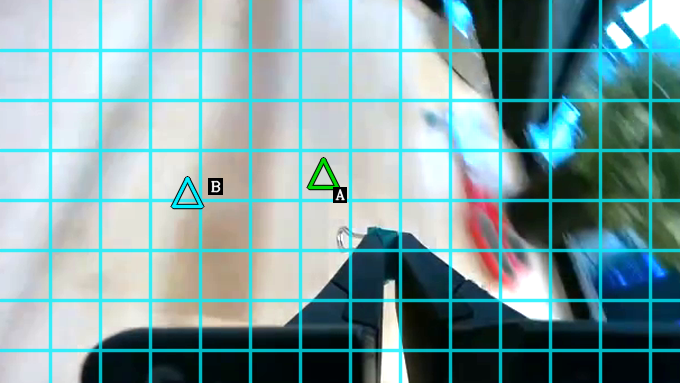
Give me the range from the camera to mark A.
23.7 centimetres

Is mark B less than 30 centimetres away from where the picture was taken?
yes

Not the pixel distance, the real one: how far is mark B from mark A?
8.7 centimetres

